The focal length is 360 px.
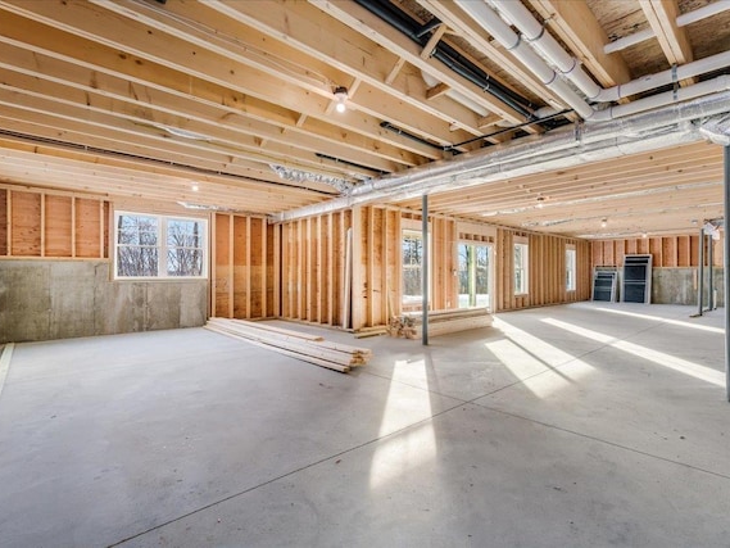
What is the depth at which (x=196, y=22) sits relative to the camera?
7.49ft

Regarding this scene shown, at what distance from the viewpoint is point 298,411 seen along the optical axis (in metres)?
3.12

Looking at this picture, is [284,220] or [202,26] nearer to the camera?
[202,26]

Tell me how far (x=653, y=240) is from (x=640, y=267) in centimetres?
106

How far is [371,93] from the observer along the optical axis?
331 centimetres

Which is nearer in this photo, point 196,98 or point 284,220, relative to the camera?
point 196,98

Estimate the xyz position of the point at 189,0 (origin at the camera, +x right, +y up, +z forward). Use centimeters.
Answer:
(-108, 168, 229)

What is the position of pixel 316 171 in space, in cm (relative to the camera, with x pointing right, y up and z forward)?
(-70, 150, 536)

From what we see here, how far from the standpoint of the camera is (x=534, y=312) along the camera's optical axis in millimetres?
10164

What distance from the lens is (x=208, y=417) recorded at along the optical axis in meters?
3.02

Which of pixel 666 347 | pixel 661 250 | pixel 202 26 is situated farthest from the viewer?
pixel 661 250

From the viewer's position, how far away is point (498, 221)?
10.00m

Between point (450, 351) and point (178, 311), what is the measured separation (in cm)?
596

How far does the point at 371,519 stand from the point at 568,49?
11.0 ft

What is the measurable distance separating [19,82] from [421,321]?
18.3 feet

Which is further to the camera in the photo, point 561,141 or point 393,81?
point 561,141

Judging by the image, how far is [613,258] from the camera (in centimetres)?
1377

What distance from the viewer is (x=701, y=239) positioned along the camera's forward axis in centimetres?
960

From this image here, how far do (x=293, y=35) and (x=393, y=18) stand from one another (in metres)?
0.64

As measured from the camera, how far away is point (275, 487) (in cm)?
202

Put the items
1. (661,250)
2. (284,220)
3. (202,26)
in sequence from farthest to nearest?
(661,250) > (284,220) > (202,26)

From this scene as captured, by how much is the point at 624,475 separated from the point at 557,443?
432 mm

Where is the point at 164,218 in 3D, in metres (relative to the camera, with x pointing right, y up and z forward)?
(-4.20, 1.16, 7.88)
